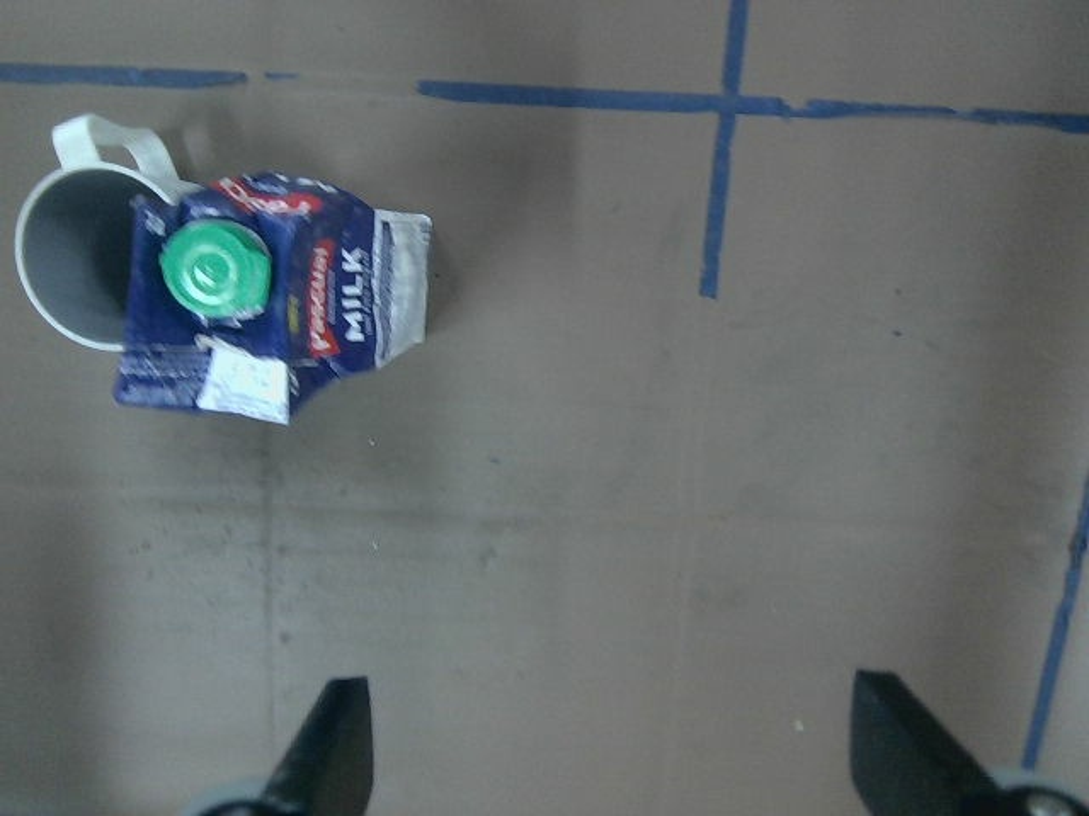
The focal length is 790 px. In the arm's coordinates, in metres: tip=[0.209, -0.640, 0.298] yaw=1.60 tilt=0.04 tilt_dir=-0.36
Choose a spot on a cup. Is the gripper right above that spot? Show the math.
Cup: at (74, 228)
Where the gripper would land: (577, 430)
Gap right in the image ≈ -0.239 m
Gap up in the image ≈ 0.116 m
Image right, in the arm's axes = (cos(yaw), sin(yaw)) = (cos(1.60), sin(1.60)) = (-0.029, 1.000)
Image up, in the arm's axes = (-sin(yaw), cos(yaw)) = (-1.000, -0.029)
Move = gap right × image right + gap up × image up = -0.239 × (-0.029, 1.000) + 0.116 × (-1.000, -0.029) = (-0.109, -0.242) m
Target = tip + move = (0.209, -0.640) + (-0.109, -0.242) = (0.100, -0.882) m
Length of the move = √((-0.109)² + (-0.242)²) = 0.265 m
Lined up (within 0.02 m)? 0.265 ≥ 0.02, so no
